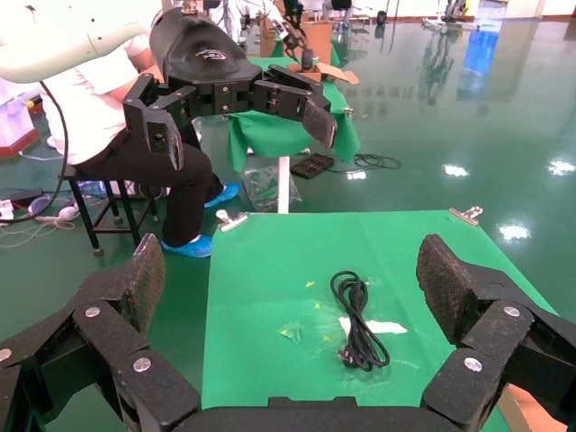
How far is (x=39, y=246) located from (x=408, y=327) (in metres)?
1.727

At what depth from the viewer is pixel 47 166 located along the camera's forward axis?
2.367 metres

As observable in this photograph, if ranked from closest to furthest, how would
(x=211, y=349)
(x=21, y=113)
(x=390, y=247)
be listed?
1. (x=211, y=349)
2. (x=390, y=247)
3. (x=21, y=113)

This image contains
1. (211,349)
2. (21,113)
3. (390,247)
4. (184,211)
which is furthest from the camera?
(21,113)

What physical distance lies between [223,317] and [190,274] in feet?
3.262

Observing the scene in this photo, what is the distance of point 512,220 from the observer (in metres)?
2.007

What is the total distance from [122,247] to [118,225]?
0.181m

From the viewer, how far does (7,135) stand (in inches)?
94.93

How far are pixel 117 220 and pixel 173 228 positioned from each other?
1.649ft

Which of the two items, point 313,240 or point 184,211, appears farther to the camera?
point 184,211

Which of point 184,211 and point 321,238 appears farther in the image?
point 184,211

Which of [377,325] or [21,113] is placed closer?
[377,325]

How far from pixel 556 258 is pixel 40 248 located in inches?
90.83

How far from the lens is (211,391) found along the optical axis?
0.589 meters

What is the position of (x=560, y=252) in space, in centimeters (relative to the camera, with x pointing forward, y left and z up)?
(179.9, -120.1, -16.2)

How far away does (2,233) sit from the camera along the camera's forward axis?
182.2 centimetres

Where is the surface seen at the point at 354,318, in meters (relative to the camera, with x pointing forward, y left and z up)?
(0.688, -0.114, -0.178)

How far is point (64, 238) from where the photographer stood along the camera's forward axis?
1.798 m

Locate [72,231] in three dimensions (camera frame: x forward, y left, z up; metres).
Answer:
(1.845, 1.052, -0.077)

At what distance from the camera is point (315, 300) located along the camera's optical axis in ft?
2.486

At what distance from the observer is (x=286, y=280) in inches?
31.59

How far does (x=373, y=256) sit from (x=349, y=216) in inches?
6.56

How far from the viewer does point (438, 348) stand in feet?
2.182
